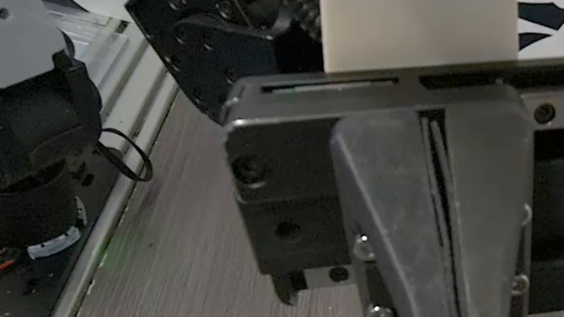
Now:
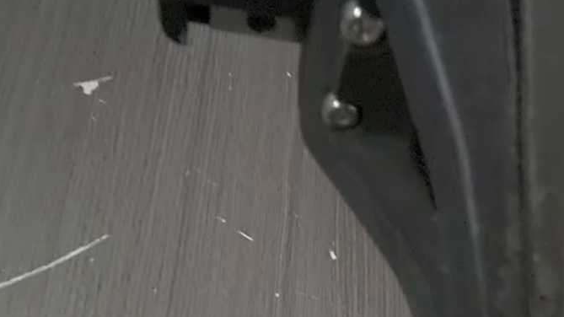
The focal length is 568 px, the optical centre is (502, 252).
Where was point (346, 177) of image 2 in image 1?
moved
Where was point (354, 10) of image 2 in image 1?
moved
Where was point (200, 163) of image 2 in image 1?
out of view
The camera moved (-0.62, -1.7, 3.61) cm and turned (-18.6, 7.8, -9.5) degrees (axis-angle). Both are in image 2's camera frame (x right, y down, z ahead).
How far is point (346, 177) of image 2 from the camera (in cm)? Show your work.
In image 1: it moved, so can't triangulate
Depth ~ 11.5 cm
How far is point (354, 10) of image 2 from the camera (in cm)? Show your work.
In image 1: it moved, so can't triangulate
Depth ~ 9.2 cm
